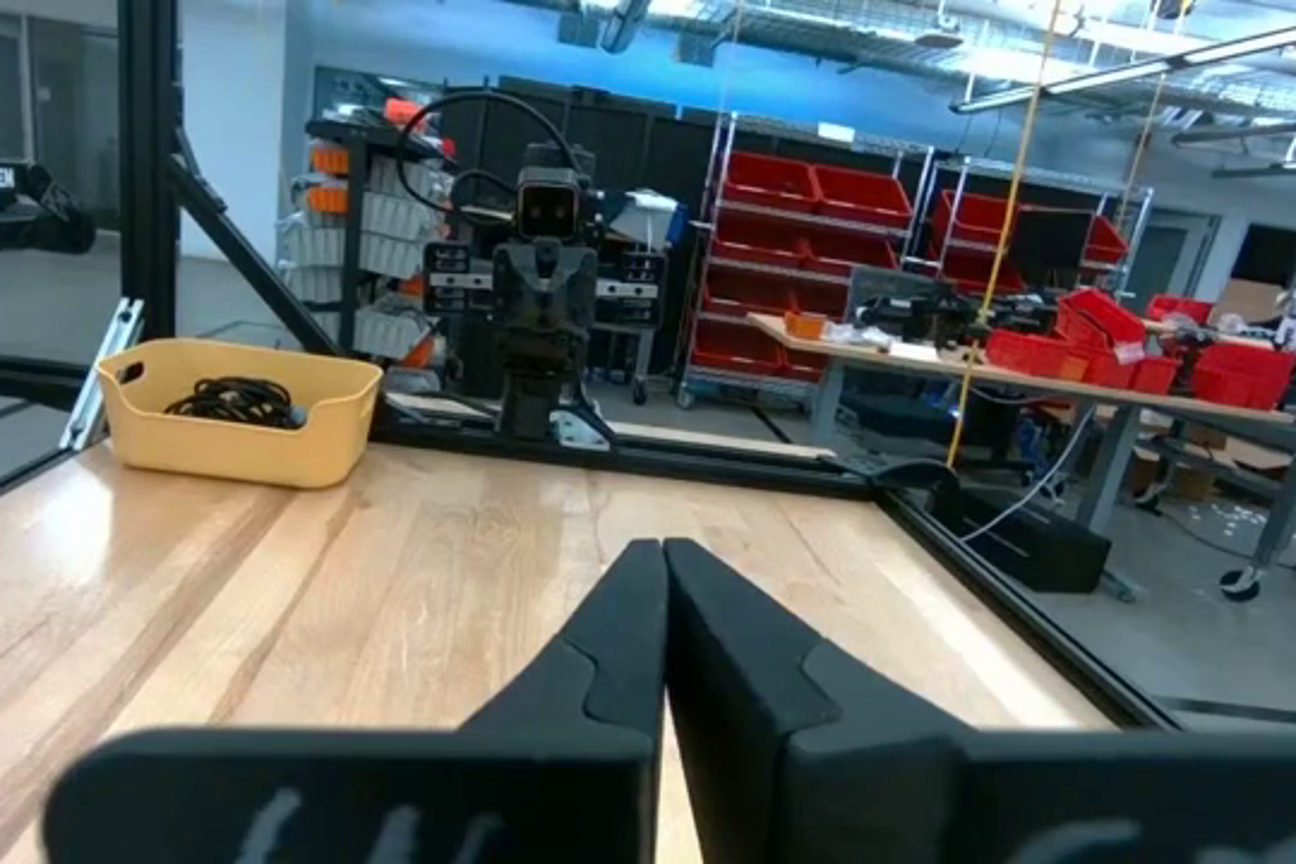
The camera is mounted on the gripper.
Does a 390 mm opening suffice to grasp the basket at (x=164, y=442) across its width? Write 1 for yes and 0 for no. -> 1
Guess how far the basket at (x=164, y=442) is from the lens. [mm] Reply in plain English. -> The depth is 578 mm.
